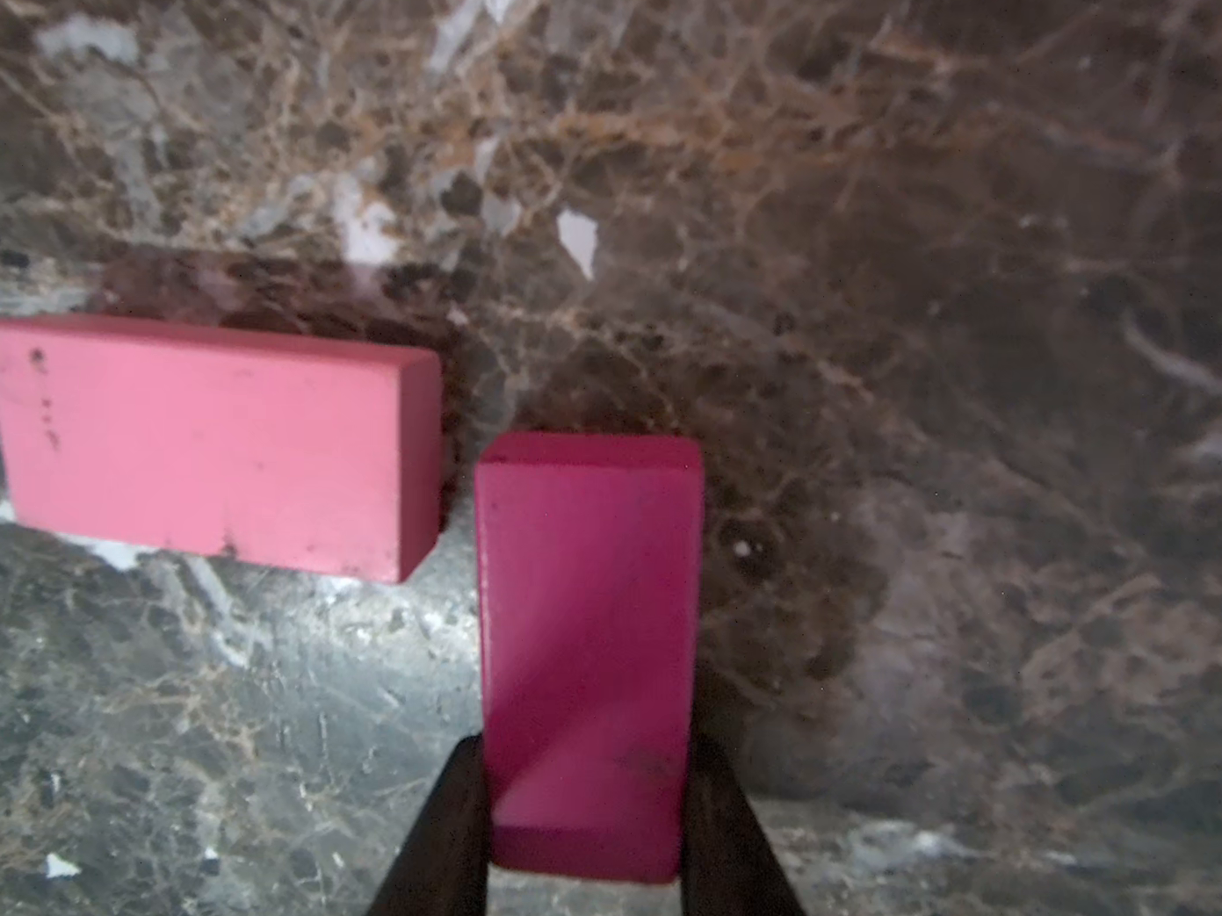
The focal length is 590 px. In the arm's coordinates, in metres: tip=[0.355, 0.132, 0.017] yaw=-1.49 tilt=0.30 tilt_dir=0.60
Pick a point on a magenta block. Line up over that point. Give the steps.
Magenta block: at (587, 616)
Going straight down, the gripper lands at: (581, 763)
Offset right in the image ~ 0.003 m
Offset up in the image ~ 0.031 m
Image right, in the arm's axes = (cos(yaw), sin(yaw)) = (cos(-1.49), sin(-1.49)) = (0.081, -0.997)
Image up, in the arm's axes = (-sin(yaw), cos(yaw)) = (0.997, 0.081)
Move = offset right * image right + offset up * image up = 0.003 * (0.081, -0.997) + 0.031 * (0.997, 0.081) = (0.031, 0.000) m
New position = tip + move = (0.355, 0.132) + (0.031, 0.000) = (0.386, 0.132) m
Distance to move = sqrt(0.031**2 + 0.000**2) = 0.031 m
Lined up to begin with (within 0.02 m)? 0.031 >= 0.02, so no
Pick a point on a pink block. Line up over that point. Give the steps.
Pink block: at (209, 440)
Going straight down, the gripper lands at: (581, 763)
Offset right in the image ~ -0.049 m
Offset up in the image ~ 0.051 m
Image right, in the arm's axes = (cos(yaw), sin(yaw)) = (cos(-1.49), sin(-1.49)) = (0.081, -0.997)
Image up, in the arm's axes = (-sin(yaw), cos(yaw)) = (0.997, 0.081)
Move = offset right * image right + offset up * image up = -0.049 * (0.081, -0.997) + 0.051 * (0.997, 0.081) = (0.047, 0.053) m
New position = tip + move = (0.355, 0.132) + (0.047, 0.053) = (0.402, 0.185) m
Distance to move = sqrt(0.047**2 + 0.053**2) = 0.071 m
Lined up to begin with (within 0.02 m)? 0.071 >= 0.02, so no
